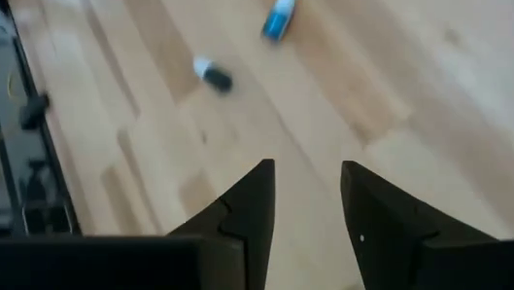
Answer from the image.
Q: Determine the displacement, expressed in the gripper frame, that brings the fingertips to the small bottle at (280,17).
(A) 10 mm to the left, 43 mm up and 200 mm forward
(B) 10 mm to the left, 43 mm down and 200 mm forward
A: A
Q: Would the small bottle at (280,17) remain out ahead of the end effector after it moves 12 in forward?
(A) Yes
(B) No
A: B
